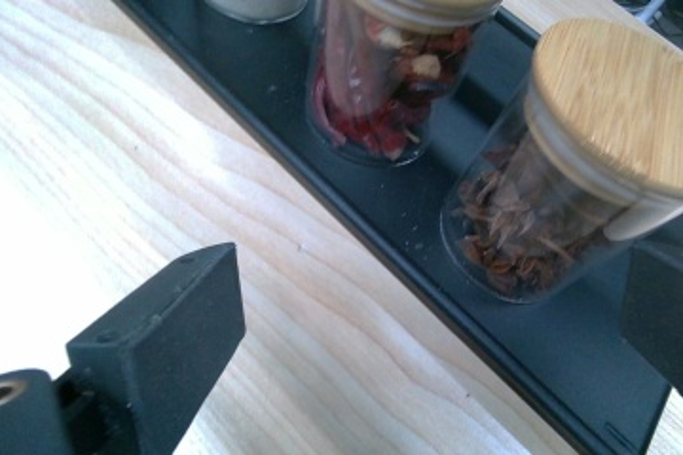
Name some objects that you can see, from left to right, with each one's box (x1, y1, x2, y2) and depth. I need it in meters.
- black tray: [116, 0, 670, 453], 0.168 m
- glass jar with wooden lid: [309, 0, 501, 165], 0.148 m

